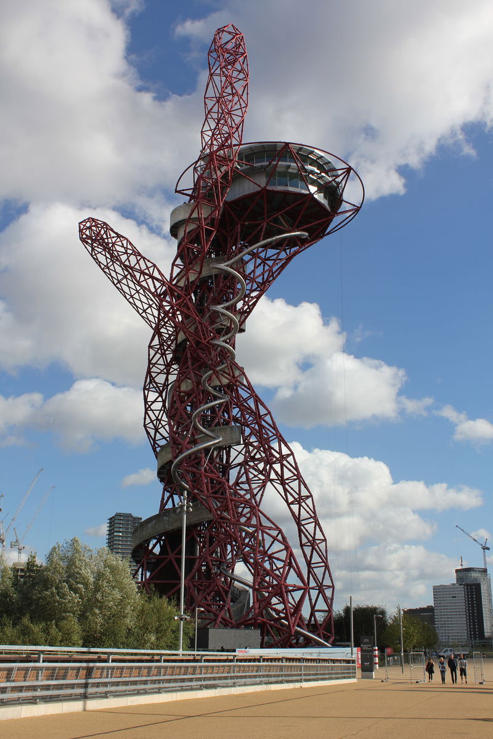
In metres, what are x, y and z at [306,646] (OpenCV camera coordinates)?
(3.20, 14.77, 38.16)

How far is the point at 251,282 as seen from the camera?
4419cm

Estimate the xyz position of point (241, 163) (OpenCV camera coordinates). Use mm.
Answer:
(-332, -13050, 45312)

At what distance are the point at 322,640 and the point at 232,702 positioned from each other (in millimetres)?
24692

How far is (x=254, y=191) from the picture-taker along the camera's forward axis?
144 ft

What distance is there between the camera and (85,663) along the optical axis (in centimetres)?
1361

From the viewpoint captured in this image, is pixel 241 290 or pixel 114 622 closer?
pixel 114 622

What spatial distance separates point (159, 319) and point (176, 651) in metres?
27.7

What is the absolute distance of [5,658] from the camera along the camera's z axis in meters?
13.7

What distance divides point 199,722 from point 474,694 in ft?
42.0

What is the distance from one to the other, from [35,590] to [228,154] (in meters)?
27.9

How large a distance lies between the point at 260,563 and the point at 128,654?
17463mm

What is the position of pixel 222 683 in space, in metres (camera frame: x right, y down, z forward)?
(-0.63, 8.18, 18.66)

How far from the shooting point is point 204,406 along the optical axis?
131 feet

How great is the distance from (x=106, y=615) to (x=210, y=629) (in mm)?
4463

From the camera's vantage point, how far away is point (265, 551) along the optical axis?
3925 centimetres

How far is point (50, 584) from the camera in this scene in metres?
29.9

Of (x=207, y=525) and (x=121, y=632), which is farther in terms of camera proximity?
(x=207, y=525)

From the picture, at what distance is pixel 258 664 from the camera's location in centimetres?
2169

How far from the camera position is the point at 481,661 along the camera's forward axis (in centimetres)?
3562

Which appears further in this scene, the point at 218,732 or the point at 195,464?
the point at 195,464

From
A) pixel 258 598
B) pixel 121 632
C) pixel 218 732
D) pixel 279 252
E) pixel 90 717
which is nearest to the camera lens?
pixel 218 732

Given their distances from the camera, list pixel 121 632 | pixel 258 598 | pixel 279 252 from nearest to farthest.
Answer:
pixel 121 632 < pixel 258 598 < pixel 279 252
